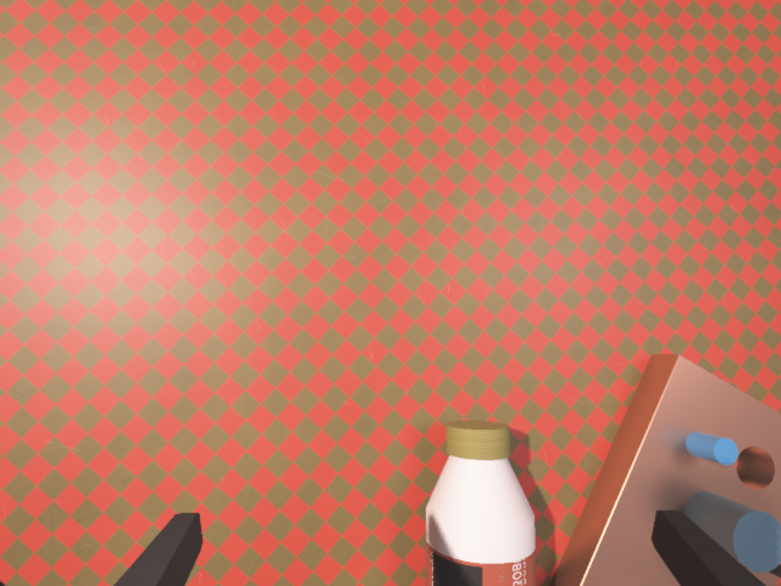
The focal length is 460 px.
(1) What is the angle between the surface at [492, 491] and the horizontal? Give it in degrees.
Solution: about 25 deg
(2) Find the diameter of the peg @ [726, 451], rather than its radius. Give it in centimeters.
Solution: about 1.2 cm
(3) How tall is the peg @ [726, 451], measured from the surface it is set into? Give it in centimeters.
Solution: about 1.8 cm
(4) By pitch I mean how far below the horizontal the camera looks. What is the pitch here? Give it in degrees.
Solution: about 80 deg
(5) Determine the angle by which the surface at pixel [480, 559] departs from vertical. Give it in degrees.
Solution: about 74 deg
